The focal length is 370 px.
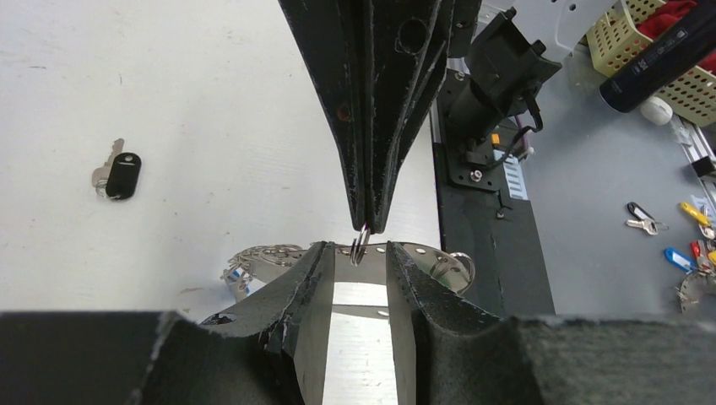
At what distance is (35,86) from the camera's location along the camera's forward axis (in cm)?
33.6

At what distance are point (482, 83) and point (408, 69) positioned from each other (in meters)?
0.325

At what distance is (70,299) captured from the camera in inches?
10.62

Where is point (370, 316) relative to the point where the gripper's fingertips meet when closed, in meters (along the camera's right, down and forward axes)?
(0.008, 0.082, 0.184)

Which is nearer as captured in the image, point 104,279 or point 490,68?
point 104,279

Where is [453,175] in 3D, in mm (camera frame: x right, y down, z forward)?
(108, -37, 436)

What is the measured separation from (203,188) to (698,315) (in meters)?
0.608

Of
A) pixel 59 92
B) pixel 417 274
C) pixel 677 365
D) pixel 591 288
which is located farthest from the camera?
pixel 591 288

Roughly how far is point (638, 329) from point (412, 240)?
0.353m

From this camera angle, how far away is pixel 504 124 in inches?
20.69

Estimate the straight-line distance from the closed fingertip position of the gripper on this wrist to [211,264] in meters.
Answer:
0.209

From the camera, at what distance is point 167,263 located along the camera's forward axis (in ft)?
0.989

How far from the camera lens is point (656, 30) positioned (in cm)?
64.0

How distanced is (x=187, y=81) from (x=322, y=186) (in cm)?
18.4

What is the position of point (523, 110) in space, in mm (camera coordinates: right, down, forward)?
(182, -108, 412)

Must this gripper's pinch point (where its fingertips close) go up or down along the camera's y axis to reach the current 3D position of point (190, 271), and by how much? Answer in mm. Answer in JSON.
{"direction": "down", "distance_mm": 36}

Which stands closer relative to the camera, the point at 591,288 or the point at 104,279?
the point at 104,279

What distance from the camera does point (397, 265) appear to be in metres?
0.113

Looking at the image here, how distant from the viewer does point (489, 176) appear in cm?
45.5

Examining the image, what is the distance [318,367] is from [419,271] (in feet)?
0.129

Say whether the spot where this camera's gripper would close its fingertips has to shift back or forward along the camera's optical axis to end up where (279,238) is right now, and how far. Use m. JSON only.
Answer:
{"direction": "forward", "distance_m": 0.192}

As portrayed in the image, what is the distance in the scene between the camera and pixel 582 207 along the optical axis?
49.2 centimetres

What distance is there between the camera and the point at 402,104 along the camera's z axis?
0.388ft

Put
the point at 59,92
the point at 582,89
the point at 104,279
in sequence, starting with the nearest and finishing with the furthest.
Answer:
the point at 104,279 < the point at 59,92 < the point at 582,89

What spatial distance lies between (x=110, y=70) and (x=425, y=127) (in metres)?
0.353

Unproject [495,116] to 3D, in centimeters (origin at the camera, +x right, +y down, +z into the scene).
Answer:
(15.5, -10.5, 42.8)

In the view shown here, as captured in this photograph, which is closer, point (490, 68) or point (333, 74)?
point (333, 74)
